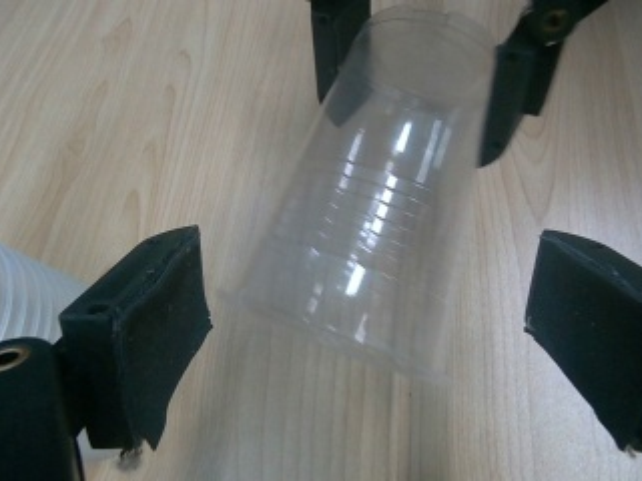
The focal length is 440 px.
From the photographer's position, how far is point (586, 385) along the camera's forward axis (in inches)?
3.23

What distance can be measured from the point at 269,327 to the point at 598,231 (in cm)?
15.3

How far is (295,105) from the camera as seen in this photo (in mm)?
263

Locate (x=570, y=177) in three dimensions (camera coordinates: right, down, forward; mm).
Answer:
(117, -30, 201)

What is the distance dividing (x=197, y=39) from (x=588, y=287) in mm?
315

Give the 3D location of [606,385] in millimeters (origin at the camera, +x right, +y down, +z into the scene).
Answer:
(51, 26, 76)

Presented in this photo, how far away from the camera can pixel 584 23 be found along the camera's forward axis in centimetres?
23.7

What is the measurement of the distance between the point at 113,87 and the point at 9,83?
0.355ft

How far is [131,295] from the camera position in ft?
0.231

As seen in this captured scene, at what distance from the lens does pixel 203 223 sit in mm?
241

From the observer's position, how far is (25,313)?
0.136 meters

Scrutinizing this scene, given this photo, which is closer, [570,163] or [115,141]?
[570,163]

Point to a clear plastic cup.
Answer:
(358, 241)

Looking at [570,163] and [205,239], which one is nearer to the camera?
[570,163]

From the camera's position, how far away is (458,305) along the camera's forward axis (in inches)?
7.41

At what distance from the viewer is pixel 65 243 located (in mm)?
260

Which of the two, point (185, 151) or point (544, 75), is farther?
point (185, 151)
